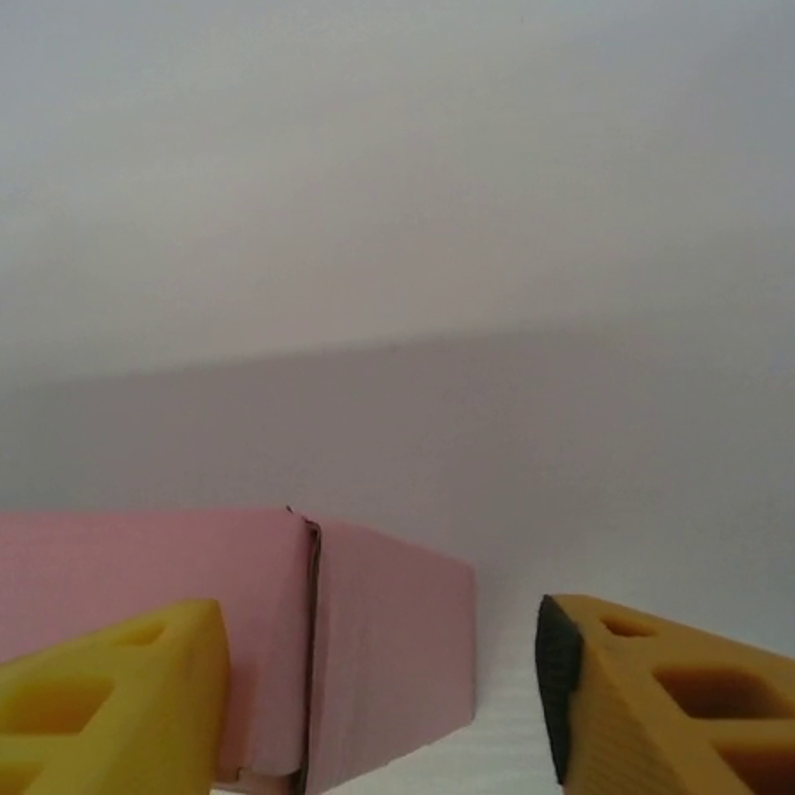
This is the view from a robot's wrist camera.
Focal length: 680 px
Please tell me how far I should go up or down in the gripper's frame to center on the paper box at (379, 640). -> down: 23mm
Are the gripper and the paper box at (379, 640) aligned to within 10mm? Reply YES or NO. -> NO
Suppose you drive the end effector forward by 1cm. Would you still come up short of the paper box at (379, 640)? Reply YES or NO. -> YES
